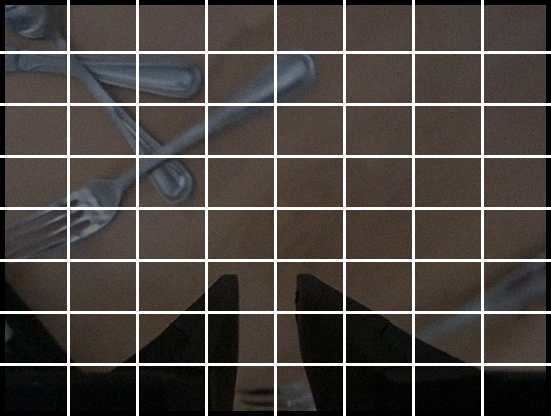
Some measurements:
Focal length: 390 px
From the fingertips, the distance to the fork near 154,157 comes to 13.0cm.
